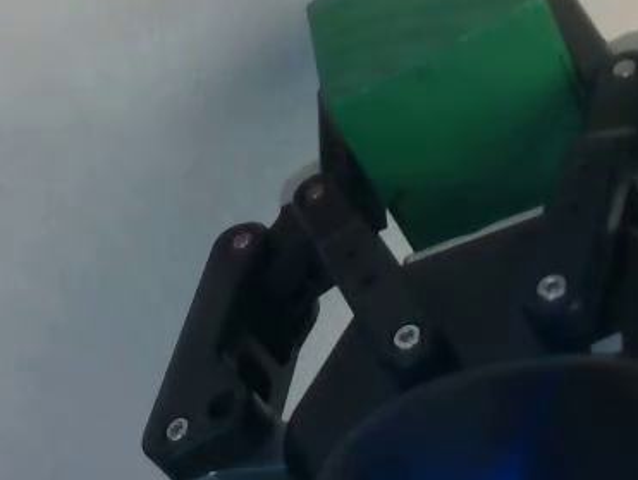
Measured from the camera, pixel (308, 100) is 34.7 cm away.
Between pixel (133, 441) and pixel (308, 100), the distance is 17.3 cm.
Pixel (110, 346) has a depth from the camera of 40.6 cm.
